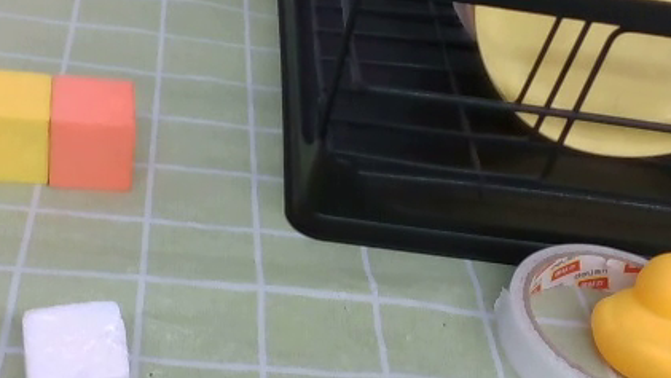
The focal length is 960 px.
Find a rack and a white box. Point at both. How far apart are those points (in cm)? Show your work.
Rack: at (408, 155), depth ≈ 44.4 cm
White box: at (75, 342), depth ≈ 32.9 cm
Offset in the image plane ≈ 15.1 cm
Depth offset = 44.4 − 32.9 = 11.5 cm
Total distance = √(offset in the image plane² + depth offset²) = √(15.1² + 11.5²) = 19.0 cm
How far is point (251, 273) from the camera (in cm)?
41.2
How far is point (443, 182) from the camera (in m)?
0.421
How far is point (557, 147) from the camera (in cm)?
43.3
